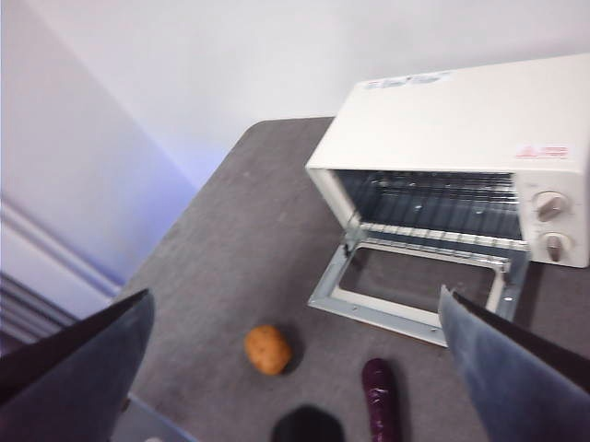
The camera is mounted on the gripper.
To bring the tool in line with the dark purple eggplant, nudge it right.
